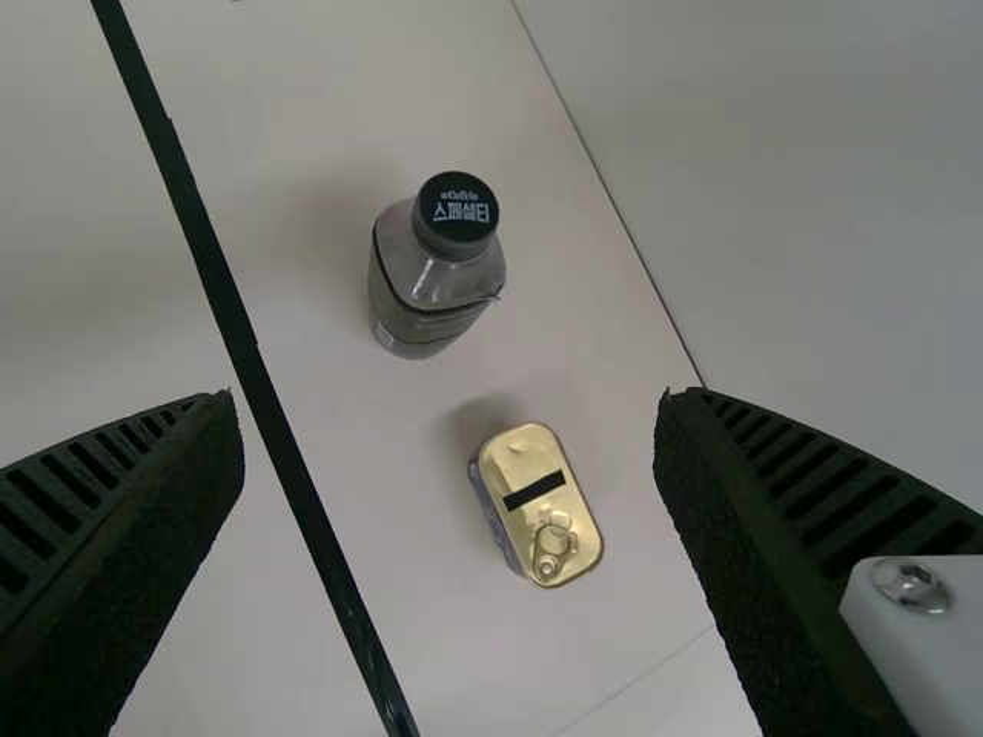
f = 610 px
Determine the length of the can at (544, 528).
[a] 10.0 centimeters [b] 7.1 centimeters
a
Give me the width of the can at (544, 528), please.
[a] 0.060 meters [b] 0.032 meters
a
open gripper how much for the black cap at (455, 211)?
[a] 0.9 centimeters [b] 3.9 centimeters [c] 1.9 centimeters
b
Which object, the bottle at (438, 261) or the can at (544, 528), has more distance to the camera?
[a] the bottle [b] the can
b
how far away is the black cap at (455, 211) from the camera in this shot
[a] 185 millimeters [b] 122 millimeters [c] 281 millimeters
c
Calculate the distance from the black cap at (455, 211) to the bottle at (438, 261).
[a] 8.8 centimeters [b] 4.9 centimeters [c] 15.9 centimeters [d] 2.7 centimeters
d
